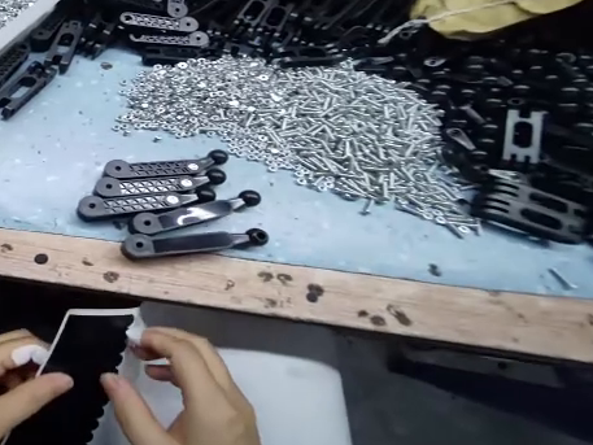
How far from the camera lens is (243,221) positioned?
333 millimetres

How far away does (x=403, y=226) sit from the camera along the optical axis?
39.7cm

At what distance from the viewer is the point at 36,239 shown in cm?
25.3

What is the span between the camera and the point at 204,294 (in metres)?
0.302

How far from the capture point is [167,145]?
32.3 cm

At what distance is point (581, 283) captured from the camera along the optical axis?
17.61 inches

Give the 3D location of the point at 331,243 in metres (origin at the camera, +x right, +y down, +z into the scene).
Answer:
(0.022, 0.019, 0.362)

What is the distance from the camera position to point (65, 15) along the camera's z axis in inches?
11.36

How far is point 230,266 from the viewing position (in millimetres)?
317

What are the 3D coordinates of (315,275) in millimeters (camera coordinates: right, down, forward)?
(10, 47, 347)

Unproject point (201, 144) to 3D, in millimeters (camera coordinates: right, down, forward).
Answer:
(-67, -79, 338)

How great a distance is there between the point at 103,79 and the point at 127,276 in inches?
8.76

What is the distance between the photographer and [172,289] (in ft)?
0.957

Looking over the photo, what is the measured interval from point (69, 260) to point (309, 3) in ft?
1.295
